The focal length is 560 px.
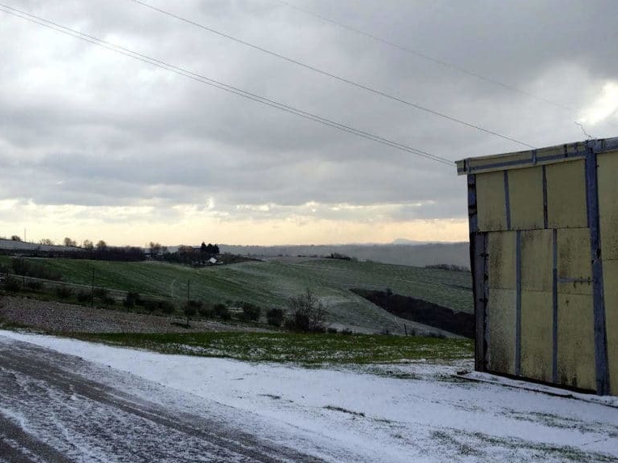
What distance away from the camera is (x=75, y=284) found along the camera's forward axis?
163 ft

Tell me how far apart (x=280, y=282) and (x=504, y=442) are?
213ft

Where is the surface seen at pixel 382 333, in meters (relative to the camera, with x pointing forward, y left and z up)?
(46.66, -5.98, -8.32)

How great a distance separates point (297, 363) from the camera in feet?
43.4

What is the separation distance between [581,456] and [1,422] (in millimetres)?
6559

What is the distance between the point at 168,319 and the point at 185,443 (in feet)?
102

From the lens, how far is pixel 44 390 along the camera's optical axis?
8.03 m

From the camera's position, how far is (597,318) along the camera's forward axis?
9.82m

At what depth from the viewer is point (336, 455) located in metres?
5.83

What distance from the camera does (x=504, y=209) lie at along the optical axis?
11607 mm

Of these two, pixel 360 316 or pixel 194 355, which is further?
pixel 360 316

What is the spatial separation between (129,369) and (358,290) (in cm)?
6149

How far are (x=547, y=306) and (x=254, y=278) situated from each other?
2467 inches

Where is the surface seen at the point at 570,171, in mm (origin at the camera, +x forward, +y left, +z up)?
(10415, -4649, 1075)

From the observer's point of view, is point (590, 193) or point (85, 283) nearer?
point (590, 193)

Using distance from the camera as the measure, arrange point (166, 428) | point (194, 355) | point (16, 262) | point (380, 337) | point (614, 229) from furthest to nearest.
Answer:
point (16, 262)
point (380, 337)
point (194, 355)
point (614, 229)
point (166, 428)

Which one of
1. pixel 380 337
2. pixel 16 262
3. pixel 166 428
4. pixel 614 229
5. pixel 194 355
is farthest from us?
pixel 16 262

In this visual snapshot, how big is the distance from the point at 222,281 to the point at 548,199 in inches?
2281

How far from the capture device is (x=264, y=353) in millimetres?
15209

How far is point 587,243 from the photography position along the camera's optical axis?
10137 mm

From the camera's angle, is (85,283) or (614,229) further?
(85,283)

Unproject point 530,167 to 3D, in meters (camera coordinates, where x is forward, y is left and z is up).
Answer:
(11.06, -4.19, 1.22)

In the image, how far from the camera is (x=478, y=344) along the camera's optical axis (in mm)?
11930
